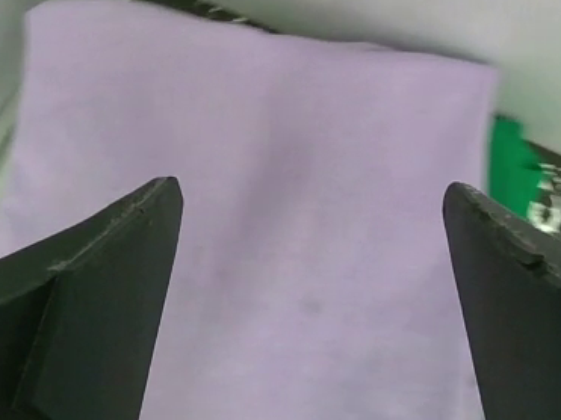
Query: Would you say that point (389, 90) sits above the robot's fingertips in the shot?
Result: Yes.
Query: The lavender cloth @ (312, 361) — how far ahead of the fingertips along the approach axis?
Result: In the pointing direction, the distance still to close between the jaws and the lavender cloth is 0.8 cm.
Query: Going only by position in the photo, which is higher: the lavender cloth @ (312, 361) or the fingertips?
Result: In the photo, the fingertips appear higher than the lavender cloth @ (312, 361).
